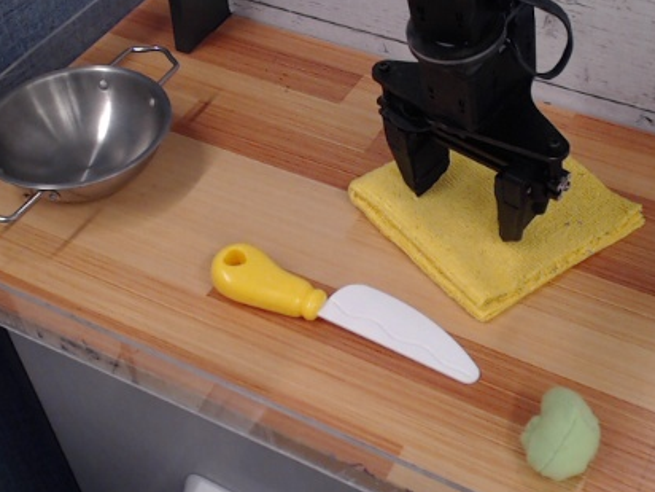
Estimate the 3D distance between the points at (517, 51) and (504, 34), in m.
0.02
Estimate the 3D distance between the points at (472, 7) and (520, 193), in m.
0.09
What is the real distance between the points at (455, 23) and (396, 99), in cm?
8.1
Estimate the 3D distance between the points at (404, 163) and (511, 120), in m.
0.07
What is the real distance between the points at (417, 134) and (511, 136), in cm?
5.7
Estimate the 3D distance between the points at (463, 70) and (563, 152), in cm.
5.3
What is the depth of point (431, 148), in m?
0.47
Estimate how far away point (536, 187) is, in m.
0.42
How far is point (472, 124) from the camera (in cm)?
40.6
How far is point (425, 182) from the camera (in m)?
0.47
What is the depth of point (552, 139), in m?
0.40
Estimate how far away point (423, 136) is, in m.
0.46
